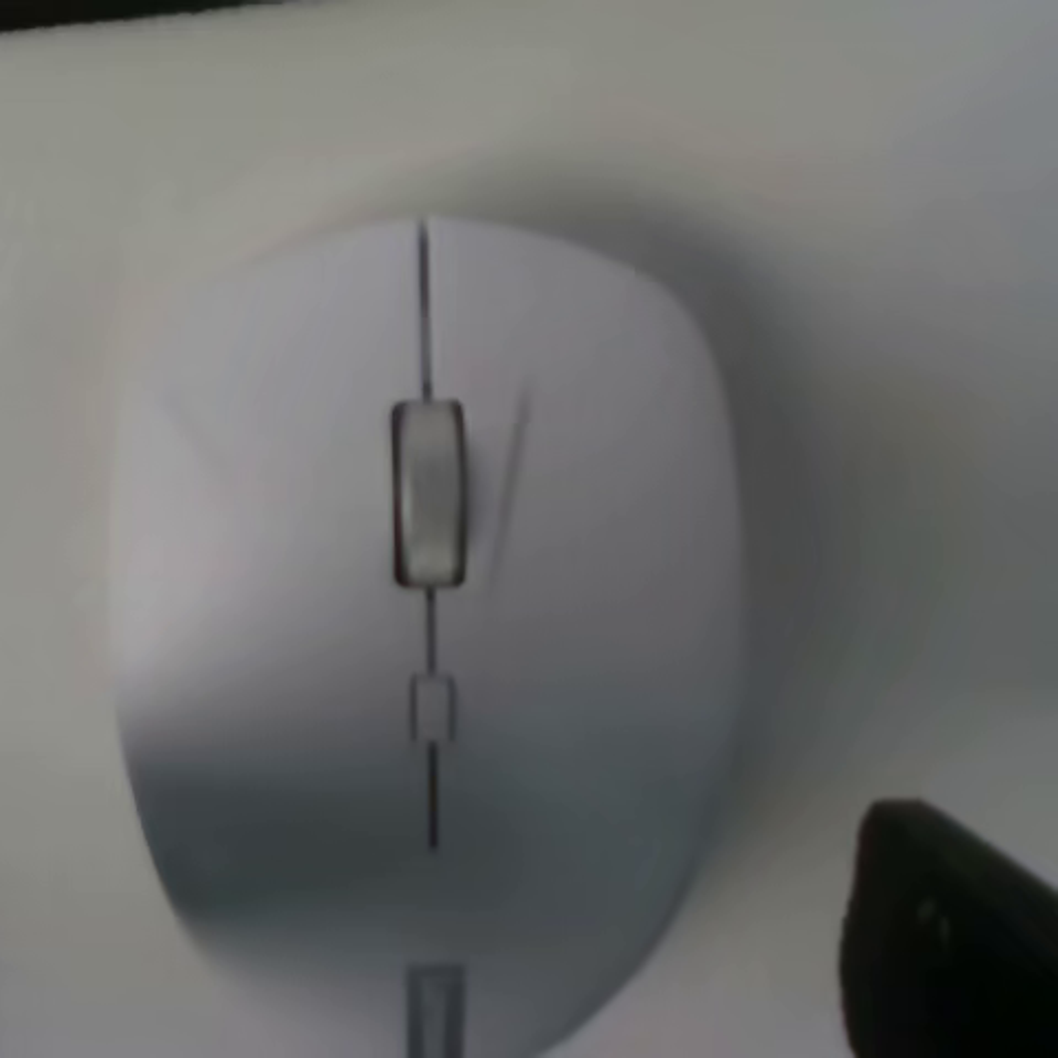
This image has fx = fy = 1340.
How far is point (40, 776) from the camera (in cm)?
16.5
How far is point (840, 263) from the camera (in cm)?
13.8
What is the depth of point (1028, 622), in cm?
15.7
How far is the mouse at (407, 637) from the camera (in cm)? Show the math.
True size ~ 6.2 cm
Edge pixels: (113, 637), (741, 637)
Size in the image = 741 - 113 = 628 px
Distance from the camera = focal length * true size / size in the image = 1340 * 6.2 / 628 = 13.2 cm
